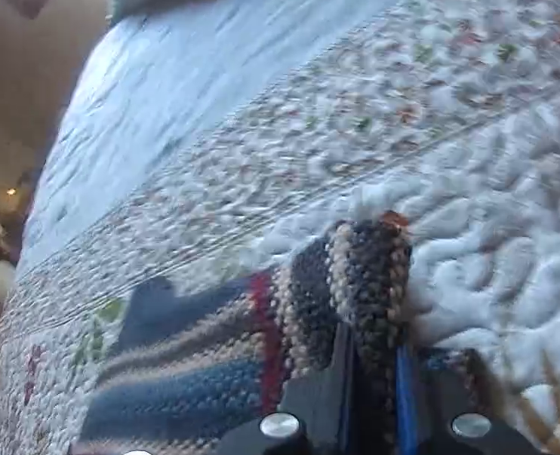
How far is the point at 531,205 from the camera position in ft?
0.54

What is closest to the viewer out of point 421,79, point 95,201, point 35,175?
point 421,79

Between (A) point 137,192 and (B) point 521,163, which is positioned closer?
(B) point 521,163

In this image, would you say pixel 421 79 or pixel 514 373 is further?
pixel 421 79

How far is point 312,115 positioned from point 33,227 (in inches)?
36.07

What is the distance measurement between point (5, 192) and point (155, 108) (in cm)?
223.8

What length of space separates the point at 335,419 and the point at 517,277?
11.5 centimetres

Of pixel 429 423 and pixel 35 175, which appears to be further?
pixel 35 175

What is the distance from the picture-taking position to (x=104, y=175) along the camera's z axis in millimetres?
759

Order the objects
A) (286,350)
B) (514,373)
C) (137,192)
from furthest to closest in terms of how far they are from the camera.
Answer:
(137,192)
(286,350)
(514,373)

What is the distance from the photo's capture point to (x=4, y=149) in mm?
2516

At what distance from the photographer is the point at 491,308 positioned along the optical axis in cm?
16.2

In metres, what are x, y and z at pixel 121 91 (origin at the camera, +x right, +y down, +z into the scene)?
(-0.346, -0.280, 0.914)

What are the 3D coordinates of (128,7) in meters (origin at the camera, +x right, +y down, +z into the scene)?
(-0.460, -0.614, 1.174)

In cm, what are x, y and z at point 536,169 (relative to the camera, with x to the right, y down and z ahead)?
(10.5, -2.5, 17.0)

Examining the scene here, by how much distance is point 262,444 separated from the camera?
0.07 meters

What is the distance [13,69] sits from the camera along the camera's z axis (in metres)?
2.15

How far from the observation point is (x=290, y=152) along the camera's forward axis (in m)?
0.33

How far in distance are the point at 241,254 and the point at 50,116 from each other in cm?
259.2

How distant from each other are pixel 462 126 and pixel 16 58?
8.426 feet

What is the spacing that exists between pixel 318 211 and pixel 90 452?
0.19 metres

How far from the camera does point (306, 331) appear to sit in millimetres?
168

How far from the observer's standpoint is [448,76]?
0.23 meters
